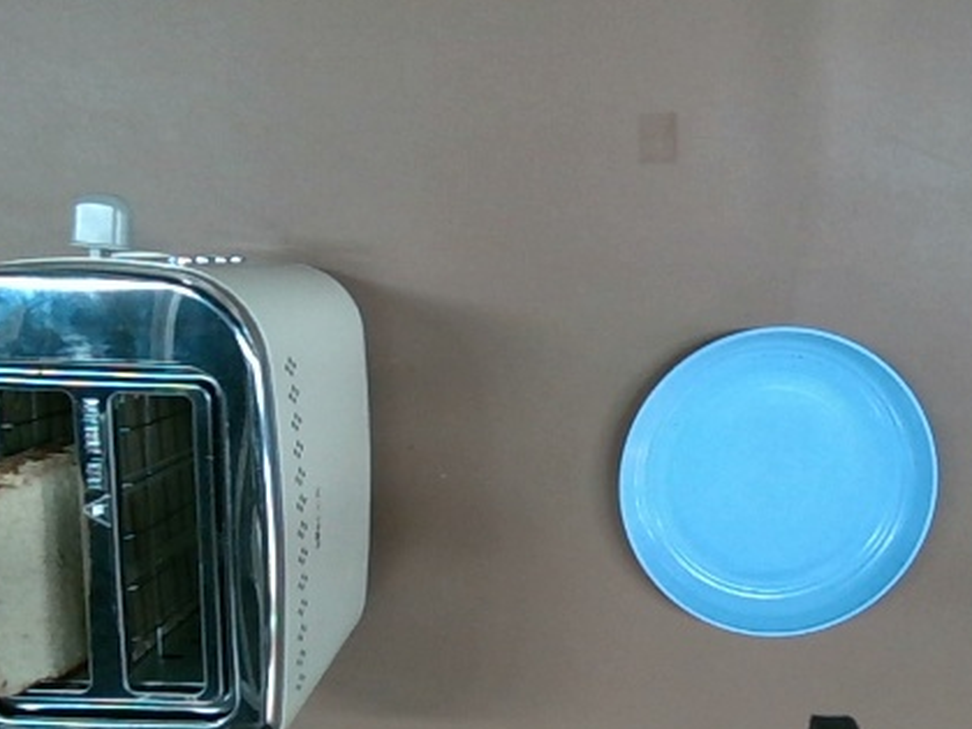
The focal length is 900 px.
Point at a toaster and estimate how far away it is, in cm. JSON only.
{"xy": [200, 380], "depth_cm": 38.2}
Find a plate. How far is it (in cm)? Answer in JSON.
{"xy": [776, 461], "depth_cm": 57.1}
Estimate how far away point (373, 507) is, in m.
0.579
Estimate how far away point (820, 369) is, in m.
0.558
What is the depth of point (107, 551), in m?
0.394
